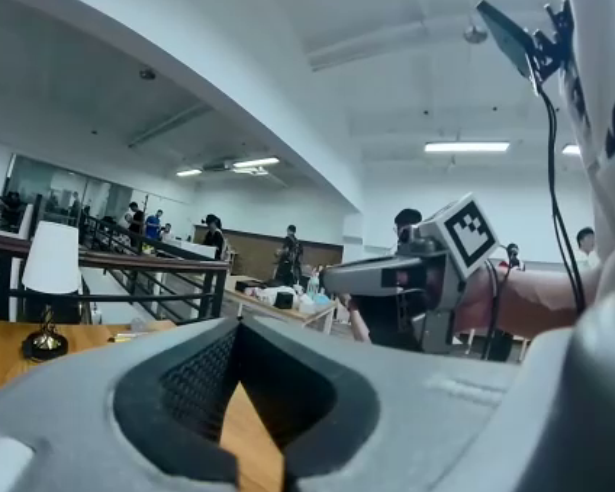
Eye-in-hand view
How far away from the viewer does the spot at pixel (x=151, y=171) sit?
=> That's 4.57 meters.
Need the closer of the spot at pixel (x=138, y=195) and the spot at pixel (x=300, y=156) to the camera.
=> Going with the spot at pixel (x=300, y=156).
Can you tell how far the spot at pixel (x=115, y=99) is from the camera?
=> About 2.45 meters from the camera.
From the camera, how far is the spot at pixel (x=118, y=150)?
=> Around 3.73 meters.
